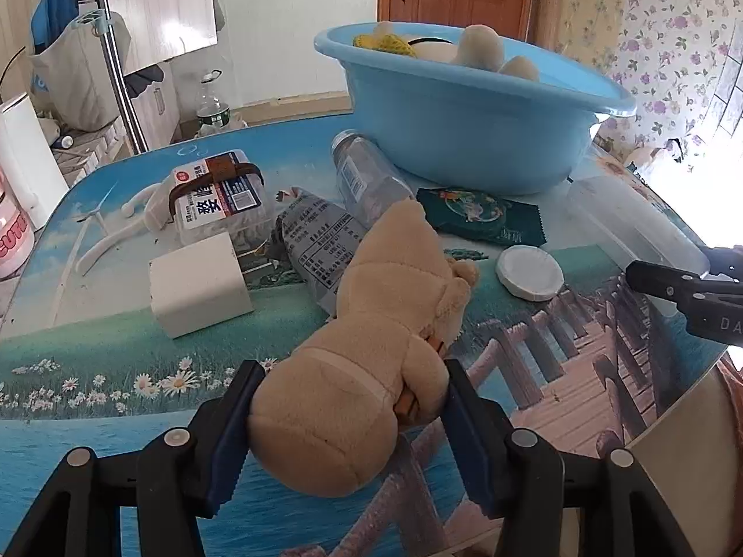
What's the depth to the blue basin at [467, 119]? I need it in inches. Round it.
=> 7 inches
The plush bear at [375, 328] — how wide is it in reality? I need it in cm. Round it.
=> 4 centimeters
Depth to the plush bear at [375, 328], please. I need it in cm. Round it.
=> 11 centimeters
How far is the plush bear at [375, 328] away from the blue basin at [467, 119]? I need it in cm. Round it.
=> 14 centimeters
